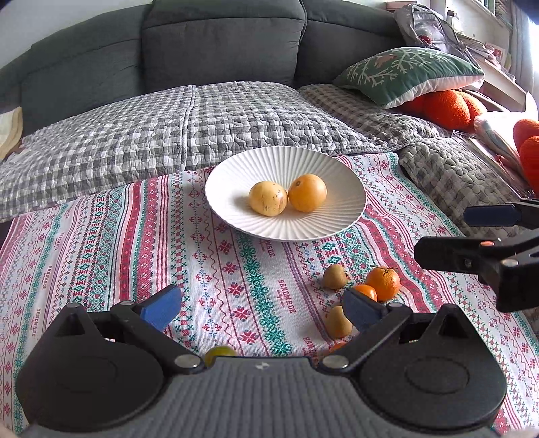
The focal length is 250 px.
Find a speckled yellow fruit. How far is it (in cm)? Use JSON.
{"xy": [268, 198], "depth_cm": 30.0}
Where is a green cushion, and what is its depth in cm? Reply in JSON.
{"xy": [408, 74], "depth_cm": 43.9}
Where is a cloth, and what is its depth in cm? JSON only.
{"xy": [101, 236], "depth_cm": 30.0}
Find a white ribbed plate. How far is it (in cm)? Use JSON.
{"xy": [286, 165], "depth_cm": 38.4}
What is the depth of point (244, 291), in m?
0.252
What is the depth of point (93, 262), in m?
0.268
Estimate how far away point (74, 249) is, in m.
0.283
